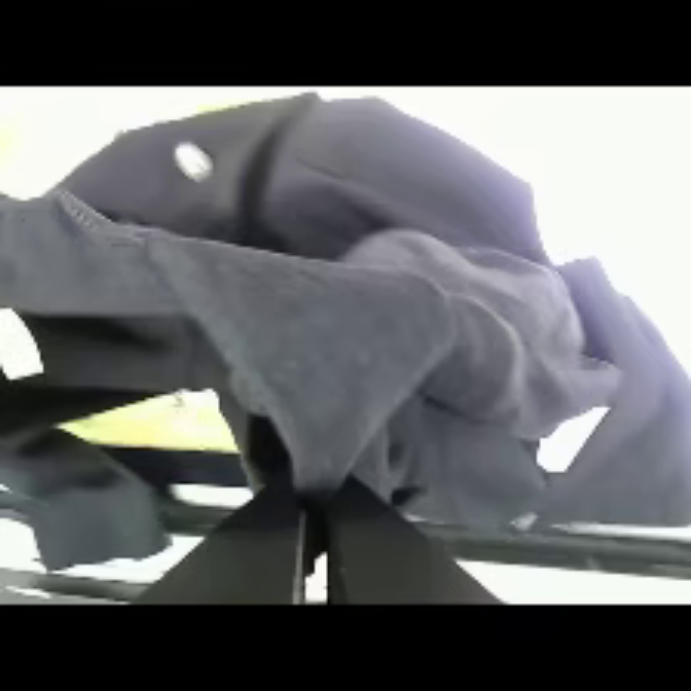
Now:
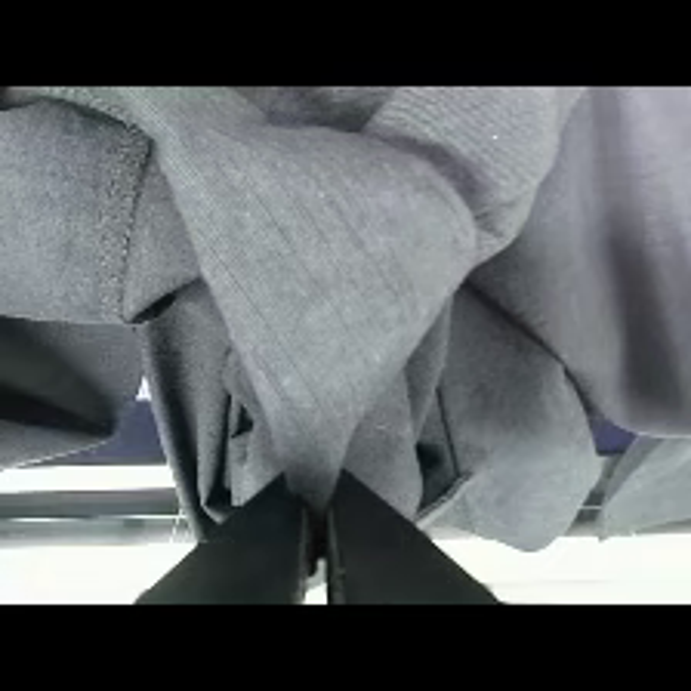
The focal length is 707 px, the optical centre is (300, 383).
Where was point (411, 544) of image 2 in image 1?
on the gripper
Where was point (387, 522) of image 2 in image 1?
on the gripper
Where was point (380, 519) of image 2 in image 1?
on the gripper
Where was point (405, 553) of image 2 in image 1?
on the gripper
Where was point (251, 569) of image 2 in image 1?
on the gripper
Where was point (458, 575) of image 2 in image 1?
on the gripper
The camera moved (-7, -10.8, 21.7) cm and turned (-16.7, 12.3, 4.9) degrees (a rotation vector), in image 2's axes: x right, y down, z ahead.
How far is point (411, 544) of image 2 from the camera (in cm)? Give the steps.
In image 1: it moves with the camera, so can't triangulate
Depth by eye ≈ 14.0 cm
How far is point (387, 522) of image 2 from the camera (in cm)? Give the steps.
In image 1: it moves with the camera, so can't triangulate
Depth by eye ≈ 15.0 cm
